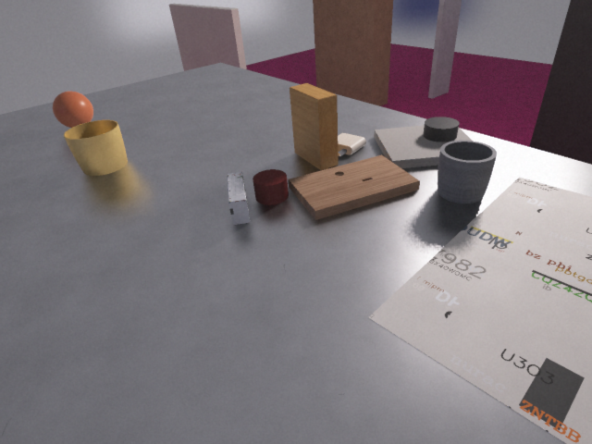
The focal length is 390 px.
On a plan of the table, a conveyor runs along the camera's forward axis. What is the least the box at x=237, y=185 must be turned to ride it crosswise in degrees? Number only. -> 80
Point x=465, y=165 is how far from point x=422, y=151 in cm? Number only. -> 12.3
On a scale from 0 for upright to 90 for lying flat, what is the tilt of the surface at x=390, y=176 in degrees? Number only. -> 90
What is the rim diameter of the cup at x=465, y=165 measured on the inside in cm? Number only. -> 4.9
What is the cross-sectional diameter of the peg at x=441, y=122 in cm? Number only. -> 4.6
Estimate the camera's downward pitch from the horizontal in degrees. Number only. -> 35
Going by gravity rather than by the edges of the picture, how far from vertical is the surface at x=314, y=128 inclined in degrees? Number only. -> 0
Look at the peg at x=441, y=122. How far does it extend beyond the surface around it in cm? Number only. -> 1.9
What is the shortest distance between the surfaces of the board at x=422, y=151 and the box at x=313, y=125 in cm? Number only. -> 6.7
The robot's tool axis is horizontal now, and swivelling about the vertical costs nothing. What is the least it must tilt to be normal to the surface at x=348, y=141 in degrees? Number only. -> 89
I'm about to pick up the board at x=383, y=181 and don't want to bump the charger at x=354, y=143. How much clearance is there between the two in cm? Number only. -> 3.7
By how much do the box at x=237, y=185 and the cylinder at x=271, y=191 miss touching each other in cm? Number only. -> 1.1
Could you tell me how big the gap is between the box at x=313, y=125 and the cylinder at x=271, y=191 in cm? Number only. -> 6.5
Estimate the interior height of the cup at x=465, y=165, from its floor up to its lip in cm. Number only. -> 4.8
